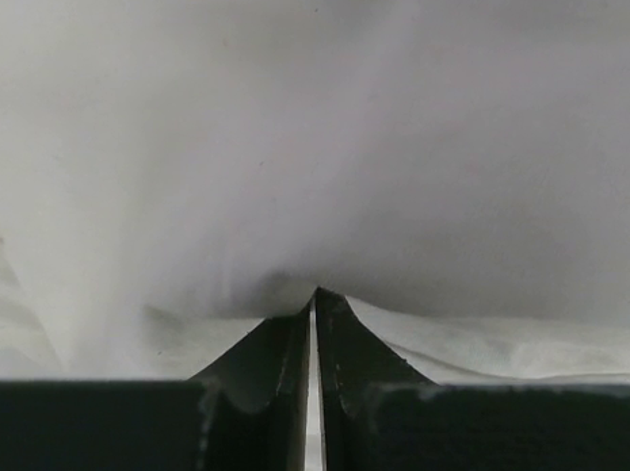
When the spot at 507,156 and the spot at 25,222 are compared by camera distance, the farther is the spot at 25,222.
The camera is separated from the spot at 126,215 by 14.7 cm.
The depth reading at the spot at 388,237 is 11.4 cm.
